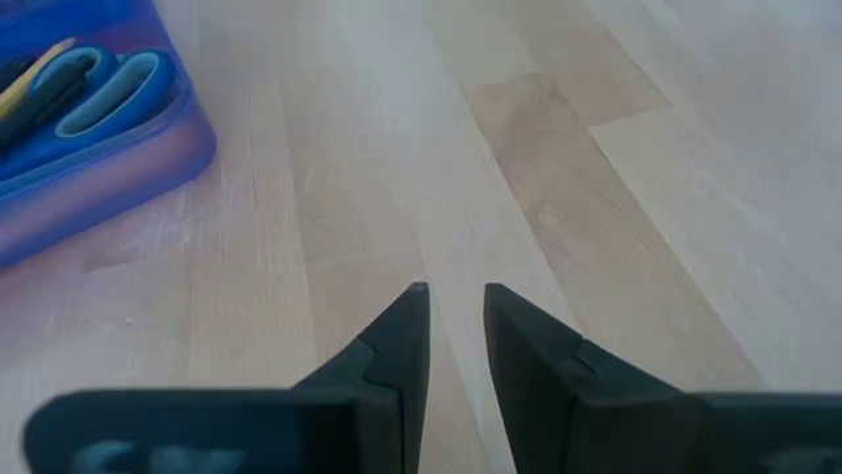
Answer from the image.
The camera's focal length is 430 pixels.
The lateral and vertical move bringing the gripper in line with the yellow pen is 20.2 cm to the left and 7.2 cm up.
The estimated depth of the yellow pen from the camera is 22.9 cm.
